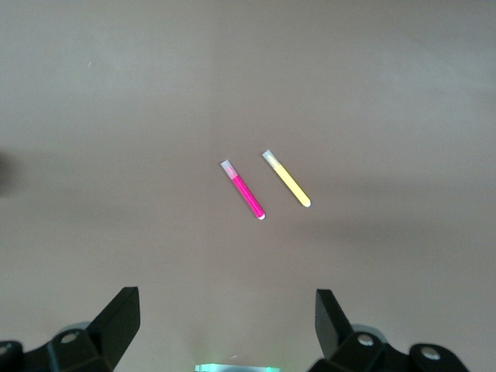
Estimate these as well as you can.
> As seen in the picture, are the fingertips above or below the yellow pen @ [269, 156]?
Below.
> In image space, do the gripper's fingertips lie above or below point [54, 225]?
Below.
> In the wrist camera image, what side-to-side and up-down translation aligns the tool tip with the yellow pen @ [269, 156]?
Right by 0.050m and up by 0.070m.
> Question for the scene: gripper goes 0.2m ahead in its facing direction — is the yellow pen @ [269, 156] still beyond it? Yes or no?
Yes.
